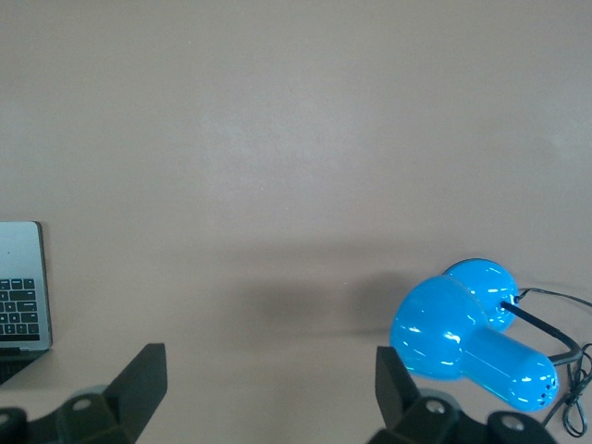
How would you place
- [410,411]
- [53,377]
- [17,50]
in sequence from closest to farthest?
1. [410,411]
2. [17,50]
3. [53,377]

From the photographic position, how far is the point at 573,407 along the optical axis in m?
0.613

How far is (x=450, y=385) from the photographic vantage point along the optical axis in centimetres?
60.7

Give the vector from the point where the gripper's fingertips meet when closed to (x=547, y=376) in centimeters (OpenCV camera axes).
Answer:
(22.0, 6.8, 13.4)

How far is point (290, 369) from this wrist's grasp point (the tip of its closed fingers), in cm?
47.3

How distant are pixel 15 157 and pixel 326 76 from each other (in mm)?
502

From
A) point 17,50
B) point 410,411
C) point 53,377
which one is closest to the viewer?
point 410,411

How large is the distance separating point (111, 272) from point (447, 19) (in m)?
0.661

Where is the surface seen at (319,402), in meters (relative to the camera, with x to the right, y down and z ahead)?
(0.036, 0.305, 0.606)

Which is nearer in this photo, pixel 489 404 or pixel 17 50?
pixel 17 50

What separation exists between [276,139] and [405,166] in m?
0.209

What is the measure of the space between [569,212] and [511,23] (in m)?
0.314

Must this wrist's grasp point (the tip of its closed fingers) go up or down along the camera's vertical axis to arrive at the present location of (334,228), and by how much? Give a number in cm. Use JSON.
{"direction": "up", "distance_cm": 5.1}

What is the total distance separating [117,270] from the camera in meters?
0.577

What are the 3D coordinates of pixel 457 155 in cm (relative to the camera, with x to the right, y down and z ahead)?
(25.3, -10.7, 56.7)

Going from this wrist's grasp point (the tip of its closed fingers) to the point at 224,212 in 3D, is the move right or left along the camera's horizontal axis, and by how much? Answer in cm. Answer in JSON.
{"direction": "left", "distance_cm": 10.7}

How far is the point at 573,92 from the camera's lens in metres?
0.559

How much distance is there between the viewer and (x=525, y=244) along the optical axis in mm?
584

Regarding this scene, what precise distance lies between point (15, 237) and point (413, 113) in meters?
0.657

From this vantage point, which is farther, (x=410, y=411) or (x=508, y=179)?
(x=508, y=179)

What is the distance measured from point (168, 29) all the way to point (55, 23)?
171 mm

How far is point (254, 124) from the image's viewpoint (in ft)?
1.824

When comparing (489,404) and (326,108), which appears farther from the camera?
(489,404)

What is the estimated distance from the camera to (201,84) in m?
0.548

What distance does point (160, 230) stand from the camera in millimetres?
571

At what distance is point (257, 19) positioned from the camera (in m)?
0.539

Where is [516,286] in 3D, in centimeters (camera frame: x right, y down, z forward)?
(35.7, 10.3, 58.0)
